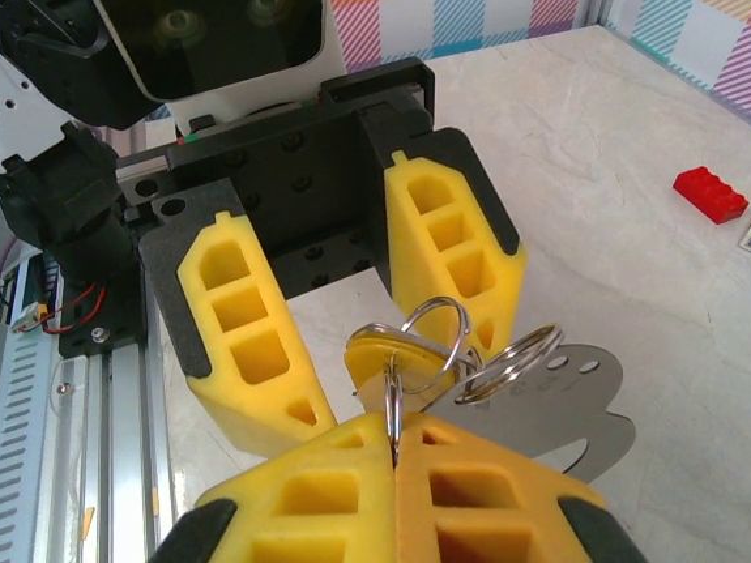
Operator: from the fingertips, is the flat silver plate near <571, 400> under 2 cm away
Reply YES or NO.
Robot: NO
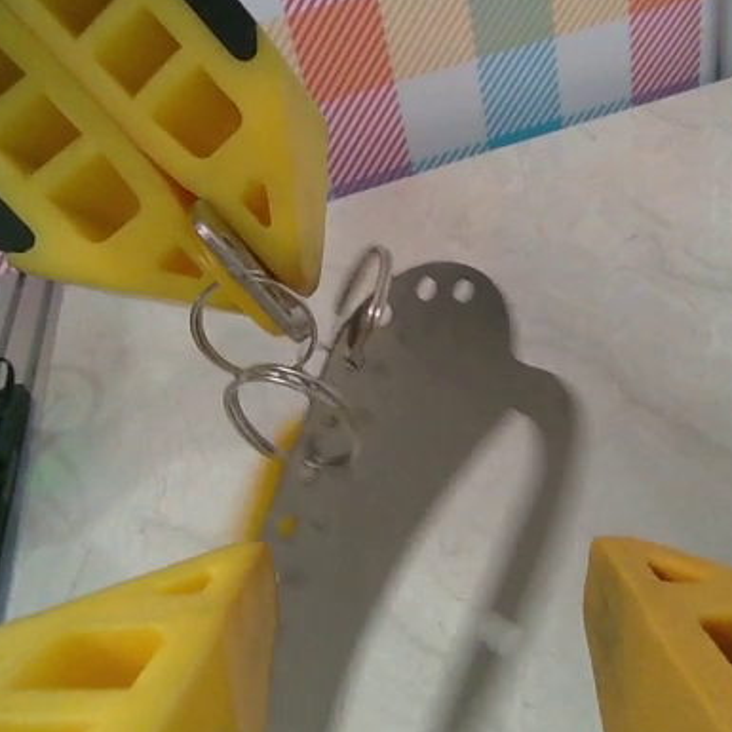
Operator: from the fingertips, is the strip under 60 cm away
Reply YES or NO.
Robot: YES
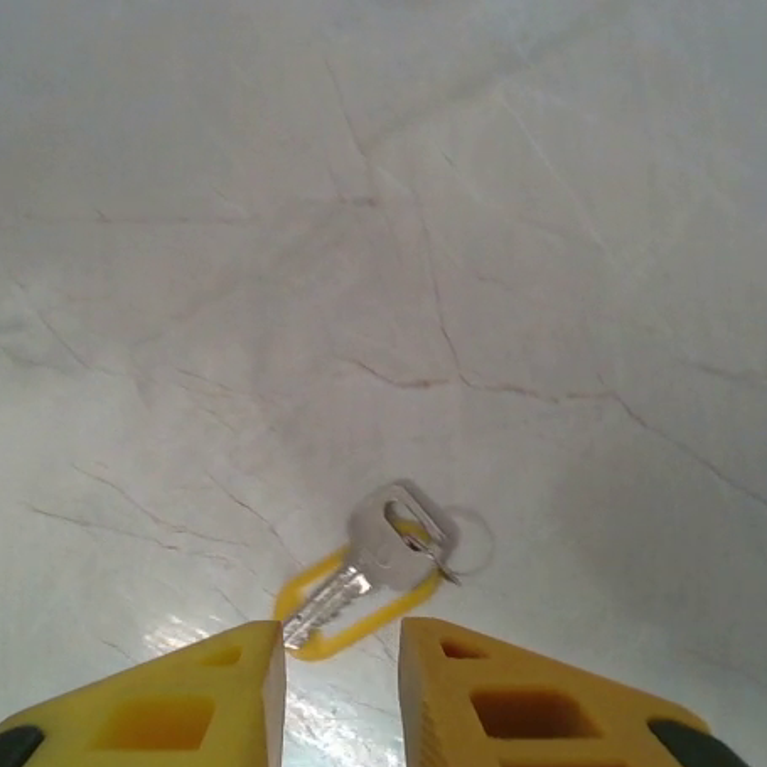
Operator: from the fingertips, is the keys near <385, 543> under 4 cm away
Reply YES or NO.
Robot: NO
